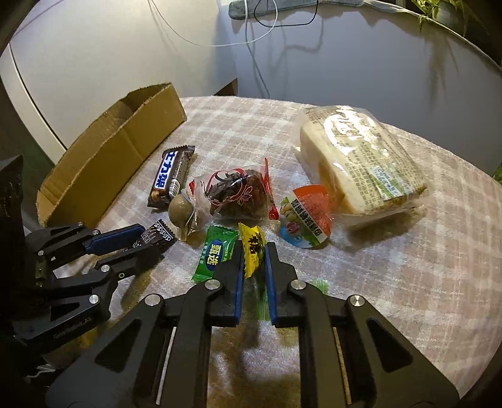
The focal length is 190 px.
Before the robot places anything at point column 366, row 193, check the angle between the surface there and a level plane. ~5 deg
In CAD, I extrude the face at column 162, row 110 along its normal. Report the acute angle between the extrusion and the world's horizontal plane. ~2 deg
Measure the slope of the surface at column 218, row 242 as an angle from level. ~5 deg
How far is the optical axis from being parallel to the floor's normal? ~35 deg
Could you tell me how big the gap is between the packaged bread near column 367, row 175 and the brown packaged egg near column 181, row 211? ~3.7 in
